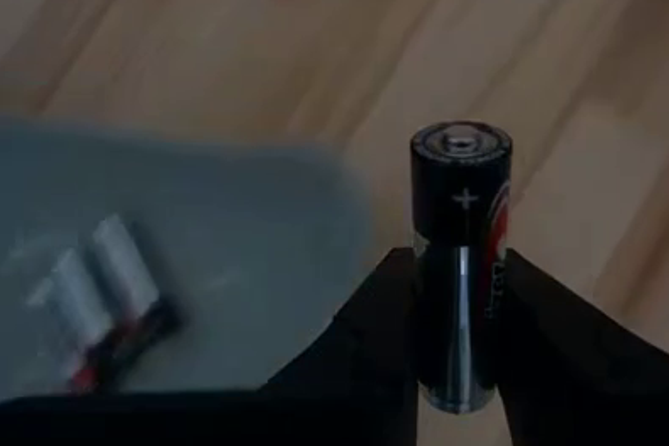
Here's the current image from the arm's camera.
Please estimate the real-world length of the battery @ (461, 150), taking its longest visible dimension. Answer in cm.
4.6 centimeters
Can I get the width of the battery @ (461, 150) (cm)?
1.3 centimeters
